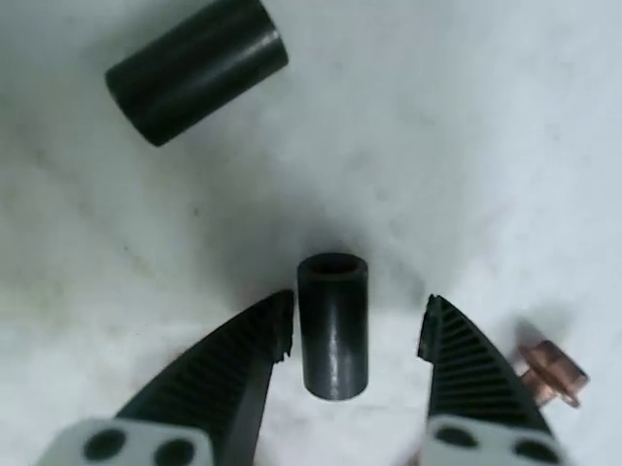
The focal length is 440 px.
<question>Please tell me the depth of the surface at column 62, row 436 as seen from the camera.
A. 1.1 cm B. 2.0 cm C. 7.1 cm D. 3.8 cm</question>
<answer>C.</answer>
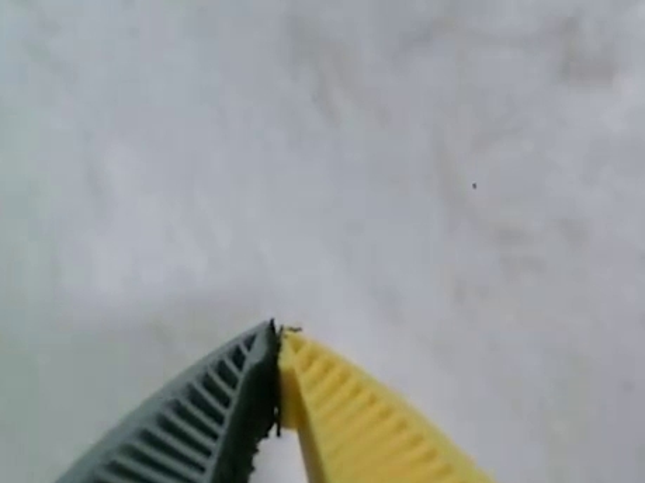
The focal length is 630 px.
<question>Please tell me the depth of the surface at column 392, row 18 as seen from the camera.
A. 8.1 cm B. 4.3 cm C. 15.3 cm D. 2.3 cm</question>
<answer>C.</answer>
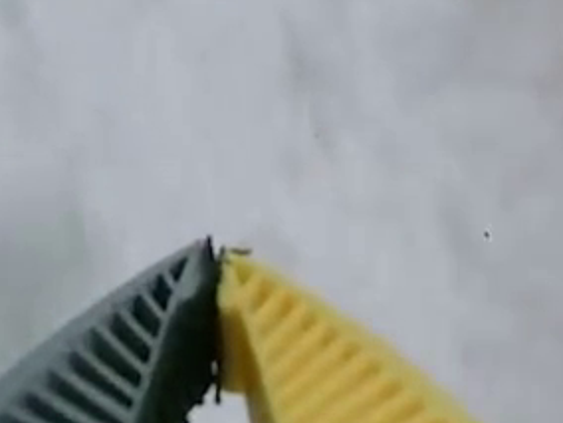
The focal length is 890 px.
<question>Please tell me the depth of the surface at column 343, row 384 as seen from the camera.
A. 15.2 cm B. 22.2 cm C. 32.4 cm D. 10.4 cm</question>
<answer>D.</answer>
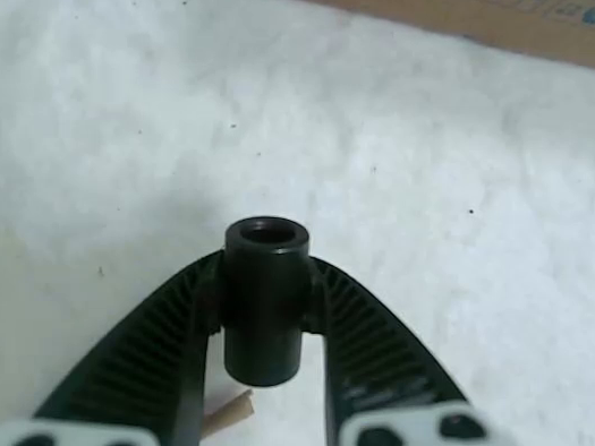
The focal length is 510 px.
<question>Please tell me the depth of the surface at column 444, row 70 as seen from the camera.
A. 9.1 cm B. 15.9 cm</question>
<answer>B.</answer>
